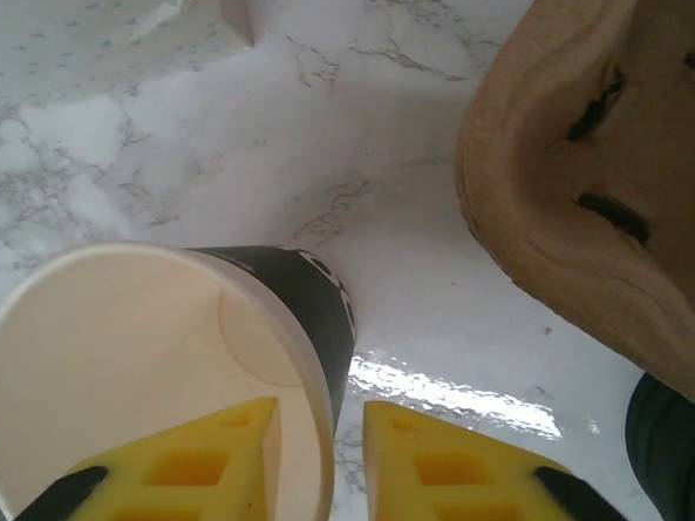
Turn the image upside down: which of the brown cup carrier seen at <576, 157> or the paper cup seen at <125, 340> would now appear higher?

The paper cup

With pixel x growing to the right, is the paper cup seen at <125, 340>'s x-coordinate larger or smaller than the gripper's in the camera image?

Smaller

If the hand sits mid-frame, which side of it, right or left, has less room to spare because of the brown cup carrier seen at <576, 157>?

Right

